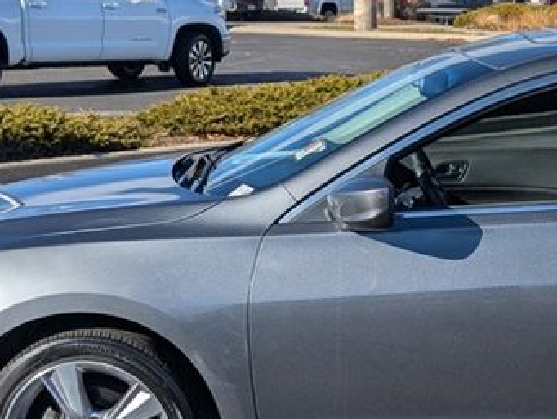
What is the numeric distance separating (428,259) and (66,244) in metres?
1.13

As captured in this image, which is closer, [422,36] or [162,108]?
[162,108]

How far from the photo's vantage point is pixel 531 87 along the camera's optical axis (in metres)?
3.98

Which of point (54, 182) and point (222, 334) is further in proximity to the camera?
point (54, 182)

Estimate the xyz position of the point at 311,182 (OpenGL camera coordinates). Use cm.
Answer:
(10, 8, -394)

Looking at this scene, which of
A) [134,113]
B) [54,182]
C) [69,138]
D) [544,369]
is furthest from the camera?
[134,113]

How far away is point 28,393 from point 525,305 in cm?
157

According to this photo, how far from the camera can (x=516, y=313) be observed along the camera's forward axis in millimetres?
3724

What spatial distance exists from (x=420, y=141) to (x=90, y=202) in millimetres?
1143

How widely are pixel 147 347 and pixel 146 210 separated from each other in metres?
0.45

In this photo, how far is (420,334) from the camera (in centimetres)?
376

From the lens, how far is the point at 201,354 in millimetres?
3829

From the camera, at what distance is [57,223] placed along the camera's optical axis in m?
4.04

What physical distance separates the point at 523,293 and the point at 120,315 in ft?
4.04

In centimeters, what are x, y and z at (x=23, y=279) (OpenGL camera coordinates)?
(-79, -22, -387)

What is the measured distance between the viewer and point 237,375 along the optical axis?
151 inches

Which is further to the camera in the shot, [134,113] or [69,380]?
[134,113]

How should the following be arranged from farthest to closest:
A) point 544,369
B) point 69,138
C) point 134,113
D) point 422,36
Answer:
point 422,36
point 134,113
point 69,138
point 544,369

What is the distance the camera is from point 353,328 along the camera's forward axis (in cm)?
378

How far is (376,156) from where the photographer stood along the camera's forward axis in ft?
12.9

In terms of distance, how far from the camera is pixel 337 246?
12.5 feet

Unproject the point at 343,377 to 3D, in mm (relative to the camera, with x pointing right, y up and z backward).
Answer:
(201, -514, -3816)

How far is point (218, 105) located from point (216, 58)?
635cm
